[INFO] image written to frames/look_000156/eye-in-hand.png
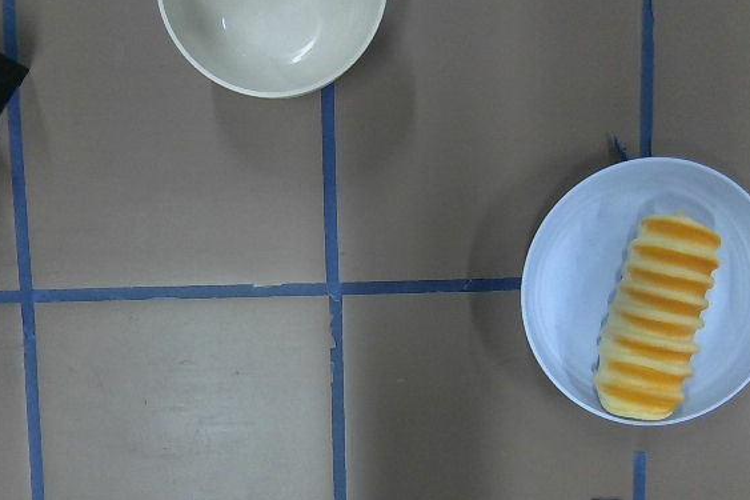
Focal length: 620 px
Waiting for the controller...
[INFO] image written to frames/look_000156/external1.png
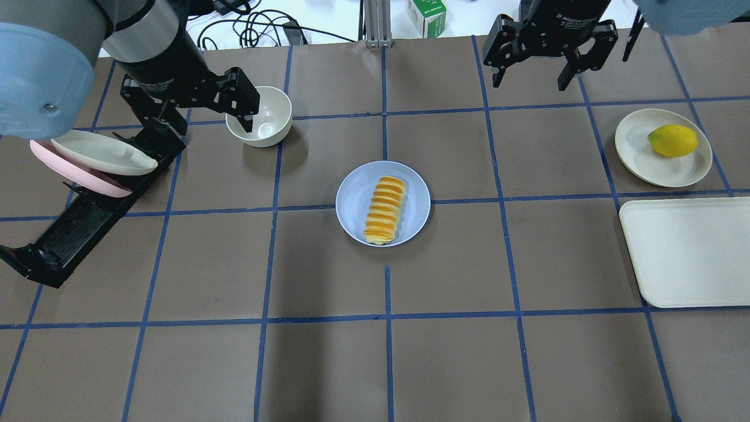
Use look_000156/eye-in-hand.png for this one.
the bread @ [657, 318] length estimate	0.152 metres.
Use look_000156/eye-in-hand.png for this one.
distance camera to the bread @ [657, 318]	0.441 metres.
